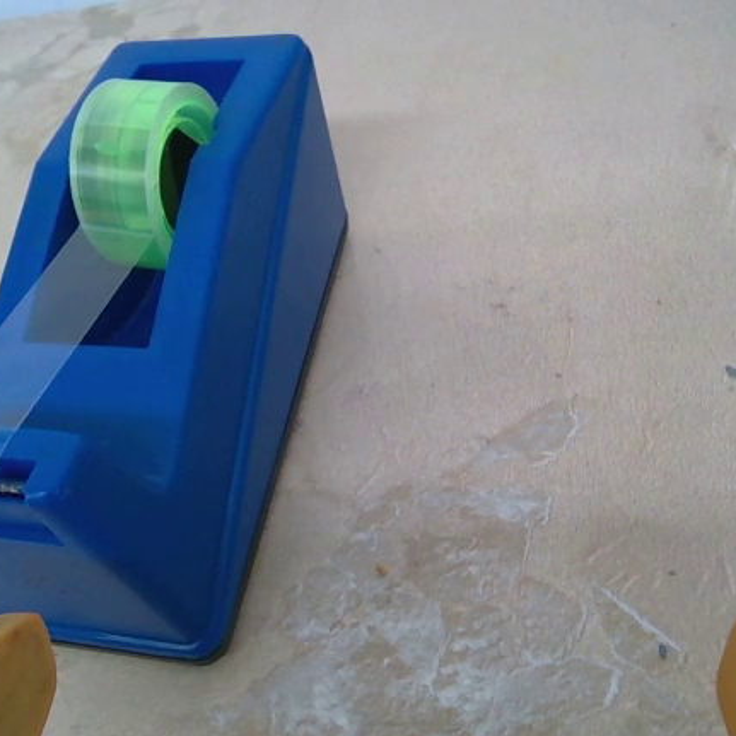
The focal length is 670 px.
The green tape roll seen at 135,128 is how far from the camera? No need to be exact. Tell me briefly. The green tape roll seen at 135,128 lies at roughly 6 inches from the camera.
